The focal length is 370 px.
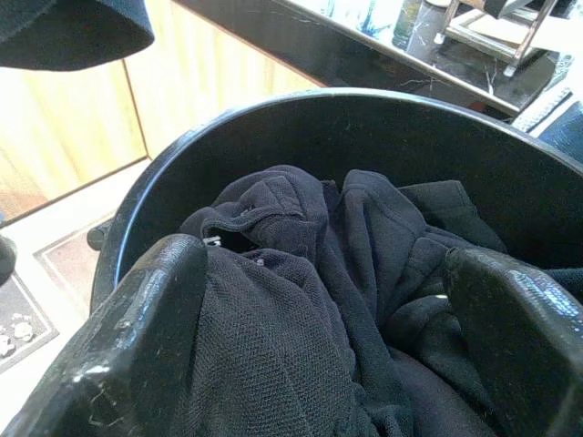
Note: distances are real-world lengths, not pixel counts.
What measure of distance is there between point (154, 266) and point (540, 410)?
0.251 ft

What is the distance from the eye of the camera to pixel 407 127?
29.1 centimetres

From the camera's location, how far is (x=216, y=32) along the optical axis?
2.399 ft

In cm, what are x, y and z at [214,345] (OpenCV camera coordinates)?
(-1.8, 2.9, 8.5)

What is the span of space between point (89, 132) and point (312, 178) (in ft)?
3.28

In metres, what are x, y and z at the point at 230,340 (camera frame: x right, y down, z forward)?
(-0.015, 0.029, 0.086)

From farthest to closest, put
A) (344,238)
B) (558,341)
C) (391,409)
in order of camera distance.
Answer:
1. (344,238)
2. (391,409)
3. (558,341)

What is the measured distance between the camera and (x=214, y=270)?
100 mm

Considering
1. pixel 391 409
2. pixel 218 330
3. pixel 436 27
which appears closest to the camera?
pixel 218 330

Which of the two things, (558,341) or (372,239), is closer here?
(558,341)

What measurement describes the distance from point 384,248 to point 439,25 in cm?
45.5

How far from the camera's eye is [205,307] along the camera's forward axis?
9.1 centimetres

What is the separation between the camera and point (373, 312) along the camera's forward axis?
206 mm

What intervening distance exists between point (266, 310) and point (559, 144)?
0.38 metres

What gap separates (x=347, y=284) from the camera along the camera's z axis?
0.648 ft

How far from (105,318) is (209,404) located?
0.03 m

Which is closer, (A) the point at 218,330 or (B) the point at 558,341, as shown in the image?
(B) the point at 558,341

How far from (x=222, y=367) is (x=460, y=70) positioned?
0.49 metres

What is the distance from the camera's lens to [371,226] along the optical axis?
0.24 meters

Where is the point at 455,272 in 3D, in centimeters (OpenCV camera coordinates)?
(4.2, 1.4, 9.7)

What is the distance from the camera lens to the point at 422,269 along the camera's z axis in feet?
0.75

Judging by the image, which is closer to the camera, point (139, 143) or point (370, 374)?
point (370, 374)

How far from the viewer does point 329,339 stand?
0.10 meters
